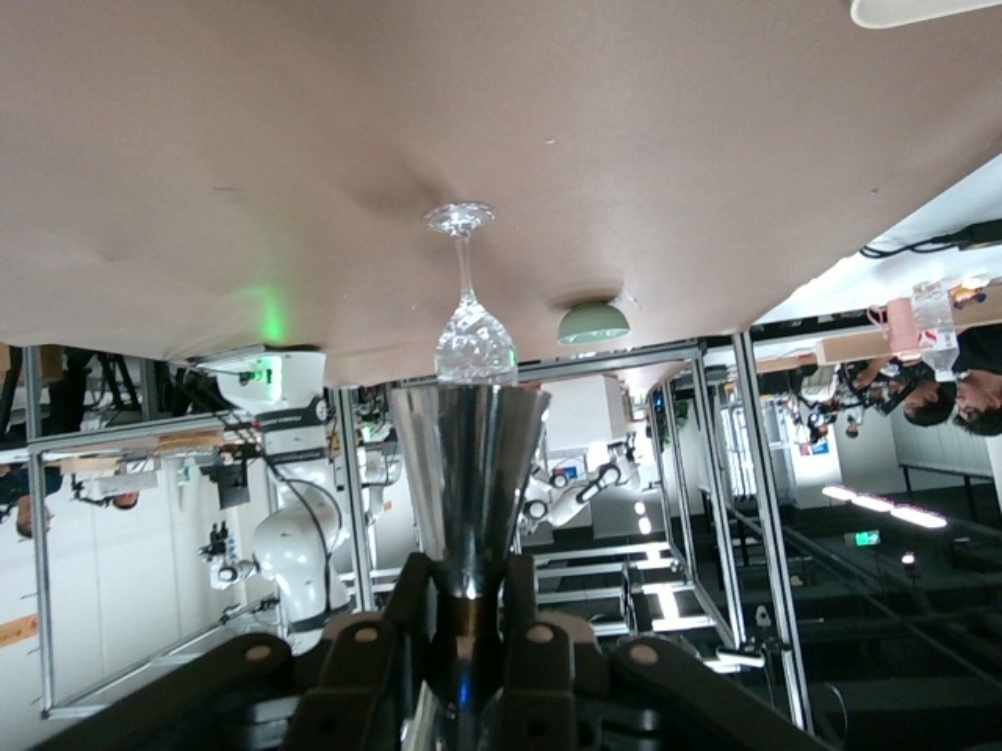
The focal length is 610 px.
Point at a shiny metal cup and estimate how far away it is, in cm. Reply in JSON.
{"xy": [467, 437], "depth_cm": 13.2}
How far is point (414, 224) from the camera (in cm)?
59.1
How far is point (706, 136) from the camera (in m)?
0.480
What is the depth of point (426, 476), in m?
0.137
